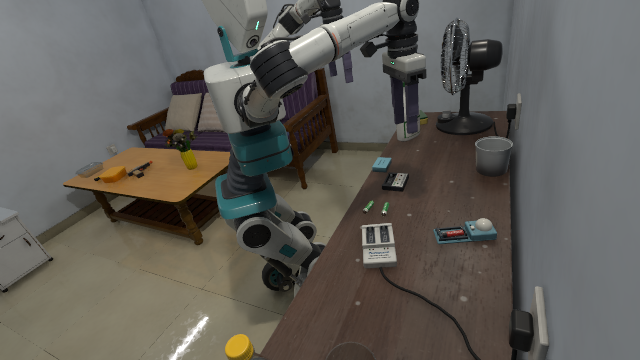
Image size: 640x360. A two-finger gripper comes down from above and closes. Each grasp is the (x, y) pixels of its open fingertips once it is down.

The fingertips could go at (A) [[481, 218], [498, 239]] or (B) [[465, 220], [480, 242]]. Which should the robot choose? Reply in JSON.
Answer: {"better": "B", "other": "off_balance"}

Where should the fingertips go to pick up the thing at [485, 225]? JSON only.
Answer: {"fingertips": [[460, 222], [480, 242]]}

